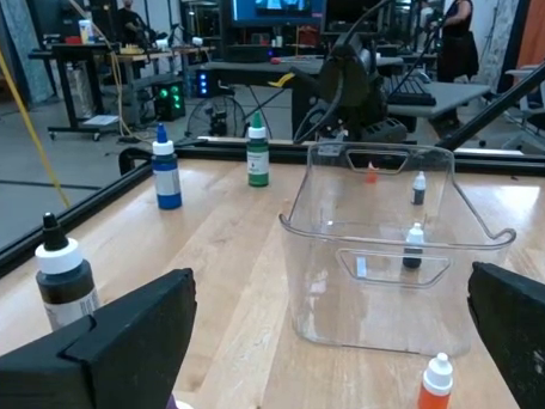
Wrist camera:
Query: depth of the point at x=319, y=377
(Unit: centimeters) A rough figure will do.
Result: 28 centimeters
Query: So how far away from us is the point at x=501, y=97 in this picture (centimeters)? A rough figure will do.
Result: 63 centimeters
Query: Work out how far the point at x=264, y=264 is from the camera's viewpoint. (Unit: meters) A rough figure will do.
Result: 0.42 meters
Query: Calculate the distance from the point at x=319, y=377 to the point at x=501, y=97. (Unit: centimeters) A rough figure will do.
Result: 58 centimeters
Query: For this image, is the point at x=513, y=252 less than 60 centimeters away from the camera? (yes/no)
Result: Yes
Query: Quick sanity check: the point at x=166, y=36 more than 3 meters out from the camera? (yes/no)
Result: Yes
